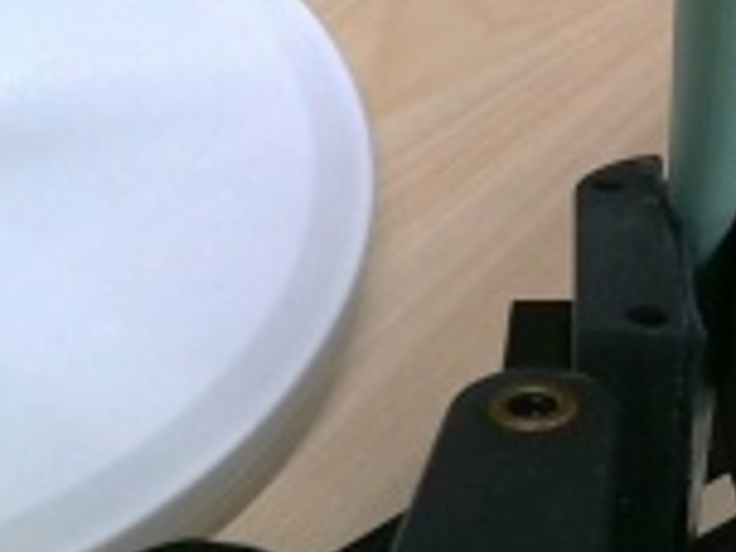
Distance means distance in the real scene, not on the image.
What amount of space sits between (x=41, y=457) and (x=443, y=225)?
0.099m

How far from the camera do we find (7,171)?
0.751 feet

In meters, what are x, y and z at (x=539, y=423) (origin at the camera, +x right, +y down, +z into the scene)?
(0.012, 0.010, 0.073)

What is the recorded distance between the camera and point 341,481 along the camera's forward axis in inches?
8.11

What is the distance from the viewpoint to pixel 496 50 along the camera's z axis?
0.949 ft

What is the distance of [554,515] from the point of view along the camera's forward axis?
6.4 centimetres

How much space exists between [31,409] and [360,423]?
5.8 centimetres

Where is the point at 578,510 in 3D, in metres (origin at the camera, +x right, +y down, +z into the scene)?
(0.013, 0.014, 0.064)

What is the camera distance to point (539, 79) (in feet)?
0.933

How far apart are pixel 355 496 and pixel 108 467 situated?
4.3cm

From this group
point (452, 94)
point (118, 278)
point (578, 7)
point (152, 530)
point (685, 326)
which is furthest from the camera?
point (578, 7)

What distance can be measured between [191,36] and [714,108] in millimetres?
190

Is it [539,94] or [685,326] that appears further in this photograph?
[539,94]

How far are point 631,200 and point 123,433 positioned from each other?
0.402ft

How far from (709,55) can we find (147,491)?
0.444 ft

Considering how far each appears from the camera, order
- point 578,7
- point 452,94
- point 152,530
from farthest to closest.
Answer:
point 578,7 > point 452,94 > point 152,530

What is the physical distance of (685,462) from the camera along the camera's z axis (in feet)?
0.266

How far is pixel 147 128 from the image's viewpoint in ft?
0.788

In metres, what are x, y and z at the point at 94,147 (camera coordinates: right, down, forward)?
(-0.054, -0.027, 0.235)

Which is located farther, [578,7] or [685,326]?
[578,7]

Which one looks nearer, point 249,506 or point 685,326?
point 685,326

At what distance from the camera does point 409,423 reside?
215mm

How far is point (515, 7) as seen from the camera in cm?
30.3
